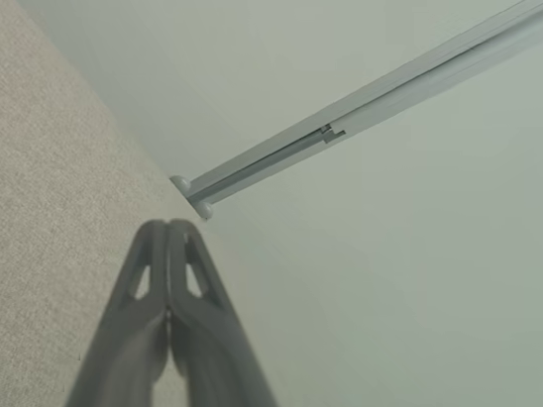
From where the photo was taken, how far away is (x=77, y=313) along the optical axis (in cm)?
21.3

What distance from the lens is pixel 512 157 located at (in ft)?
2.76

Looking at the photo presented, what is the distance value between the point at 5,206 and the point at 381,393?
3.777 ft

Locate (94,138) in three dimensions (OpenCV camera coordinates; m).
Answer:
(-0.111, -0.041, 0.294)

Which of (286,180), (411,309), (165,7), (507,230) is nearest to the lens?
(165,7)

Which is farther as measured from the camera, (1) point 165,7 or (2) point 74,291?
(1) point 165,7

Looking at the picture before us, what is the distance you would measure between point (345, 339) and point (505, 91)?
614 mm

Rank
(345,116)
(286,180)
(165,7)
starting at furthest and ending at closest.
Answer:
(286,180) > (345,116) > (165,7)

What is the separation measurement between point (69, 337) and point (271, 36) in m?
0.56

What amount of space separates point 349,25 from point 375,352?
2.451ft

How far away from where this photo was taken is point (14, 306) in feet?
0.59

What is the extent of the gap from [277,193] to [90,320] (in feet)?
2.17

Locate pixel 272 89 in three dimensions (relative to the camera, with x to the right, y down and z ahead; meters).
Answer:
(0.001, -0.168, 0.731)

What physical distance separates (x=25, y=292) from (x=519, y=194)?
862mm

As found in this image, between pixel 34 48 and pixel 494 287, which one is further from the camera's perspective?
pixel 494 287

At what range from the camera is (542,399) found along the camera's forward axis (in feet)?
4.30

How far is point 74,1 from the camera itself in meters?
0.61

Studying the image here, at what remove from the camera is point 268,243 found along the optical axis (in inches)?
37.26

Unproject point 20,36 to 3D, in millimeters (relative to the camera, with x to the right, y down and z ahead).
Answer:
(-150, -101, 266)

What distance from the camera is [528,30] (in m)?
0.69

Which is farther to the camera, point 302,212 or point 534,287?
point 534,287

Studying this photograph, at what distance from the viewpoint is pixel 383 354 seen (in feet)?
3.80

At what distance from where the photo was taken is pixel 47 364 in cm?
18.5
